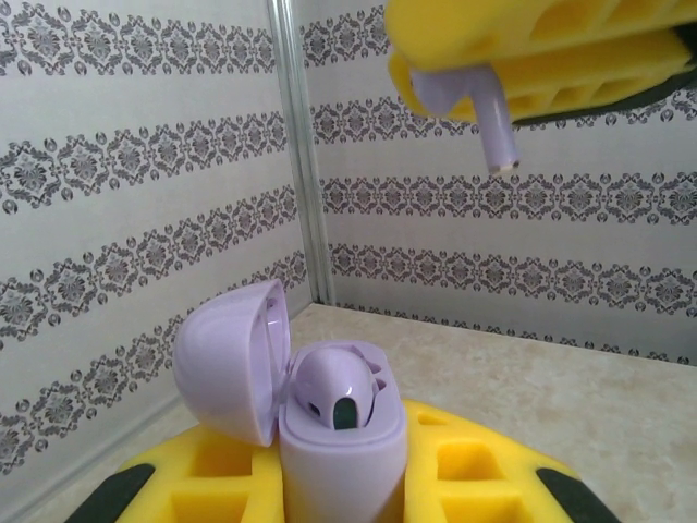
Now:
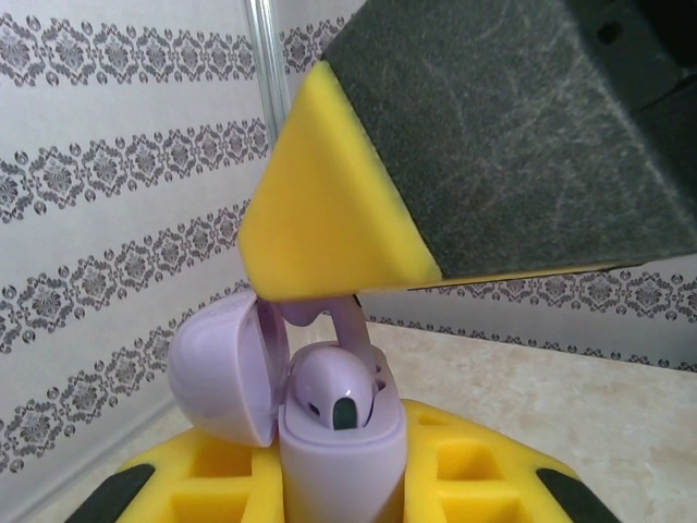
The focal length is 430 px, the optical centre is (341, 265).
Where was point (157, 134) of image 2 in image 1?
[179, 125]
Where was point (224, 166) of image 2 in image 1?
[243, 158]
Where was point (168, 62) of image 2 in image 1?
[191, 54]
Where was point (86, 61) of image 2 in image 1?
[113, 52]
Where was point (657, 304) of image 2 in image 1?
[677, 301]
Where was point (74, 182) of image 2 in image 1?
[99, 170]
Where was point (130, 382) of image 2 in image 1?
[149, 369]
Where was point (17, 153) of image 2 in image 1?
[47, 140]
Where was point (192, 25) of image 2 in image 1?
[214, 18]
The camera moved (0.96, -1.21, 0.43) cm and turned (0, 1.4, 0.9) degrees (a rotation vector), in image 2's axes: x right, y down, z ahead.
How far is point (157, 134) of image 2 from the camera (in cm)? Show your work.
In image 1: (179, 125)
Lens distortion: small
Corrected for the turn = (179, 125) rotated by (0, -1.4, -0.9) degrees = (165, 126)
Parallax in x = 165 − 157 = 8 px, too small to triangulate
Depth by eye ≈ 60.1 cm
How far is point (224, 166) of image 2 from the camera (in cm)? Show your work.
In image 1: (243, 158)
Lens distortion: small
Corrected for the turn = (243, 158) rotated by (0, -1.4, -0.9) degrees = (230, 159)
Parallax in y = 159 − 166 = -7 px, too small to triangulate
Depth by eye ≈ 71.5 cm
